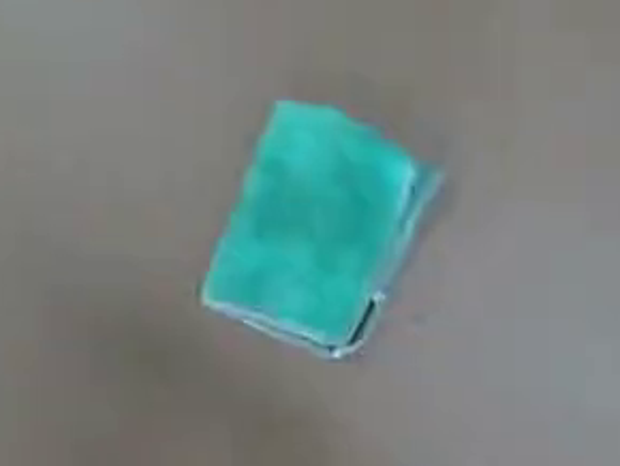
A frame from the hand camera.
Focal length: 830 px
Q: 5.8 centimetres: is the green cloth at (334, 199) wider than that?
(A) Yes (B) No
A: A
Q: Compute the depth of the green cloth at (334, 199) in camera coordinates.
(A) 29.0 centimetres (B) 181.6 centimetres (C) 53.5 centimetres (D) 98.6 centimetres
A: C
